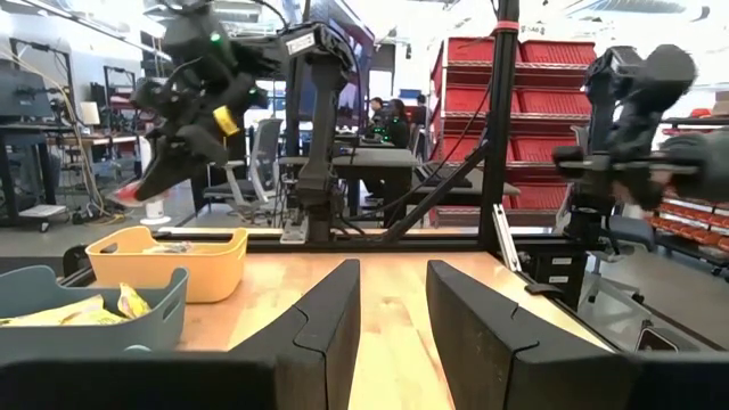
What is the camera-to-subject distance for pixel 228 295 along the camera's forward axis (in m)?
0.549

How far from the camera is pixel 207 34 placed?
0.415 m

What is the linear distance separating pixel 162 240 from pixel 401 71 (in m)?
4.086

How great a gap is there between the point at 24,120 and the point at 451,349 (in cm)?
491.9

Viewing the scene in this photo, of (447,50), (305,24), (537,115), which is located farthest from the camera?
(537,115)

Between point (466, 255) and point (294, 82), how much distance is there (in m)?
0.728

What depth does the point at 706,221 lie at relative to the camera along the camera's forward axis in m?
3.406

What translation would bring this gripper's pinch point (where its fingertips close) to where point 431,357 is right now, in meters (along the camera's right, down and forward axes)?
(0.064, 0.153, 0.318)

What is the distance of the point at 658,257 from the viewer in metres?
3.467

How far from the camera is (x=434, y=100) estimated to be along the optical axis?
2.729 metres

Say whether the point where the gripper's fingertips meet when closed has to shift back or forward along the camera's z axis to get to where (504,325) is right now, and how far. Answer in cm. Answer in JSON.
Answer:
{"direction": "back", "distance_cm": 4.4}

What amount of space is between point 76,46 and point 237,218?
3.100 m

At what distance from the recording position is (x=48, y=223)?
136.29 inches

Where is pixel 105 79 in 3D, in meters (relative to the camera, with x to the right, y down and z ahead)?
(-3.152, -1.562, 4.395)

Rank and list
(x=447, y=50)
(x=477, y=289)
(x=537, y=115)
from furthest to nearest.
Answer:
1. (x=537, y=115)
2. (x=447, y=50)
3. (x=477, y=289)

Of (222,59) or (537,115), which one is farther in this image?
(537,115)

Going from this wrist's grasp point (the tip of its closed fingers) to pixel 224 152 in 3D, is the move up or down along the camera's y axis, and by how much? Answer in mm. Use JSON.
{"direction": "up", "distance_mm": 85}

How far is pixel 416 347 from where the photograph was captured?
0.445 m

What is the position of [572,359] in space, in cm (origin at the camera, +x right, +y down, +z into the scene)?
(2.5, 1.8, 4.4)

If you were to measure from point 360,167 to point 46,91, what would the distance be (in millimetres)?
4203

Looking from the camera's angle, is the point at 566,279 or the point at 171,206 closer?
the point at 566,279

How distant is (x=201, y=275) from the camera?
1.680ft

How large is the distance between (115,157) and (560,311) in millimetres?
5262

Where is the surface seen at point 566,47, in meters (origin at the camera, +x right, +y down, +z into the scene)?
(1.588, -1.290, 2.918)

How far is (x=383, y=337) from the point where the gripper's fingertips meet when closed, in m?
0.383

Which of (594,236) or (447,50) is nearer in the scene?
(594,236)

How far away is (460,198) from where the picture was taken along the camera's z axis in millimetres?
1216
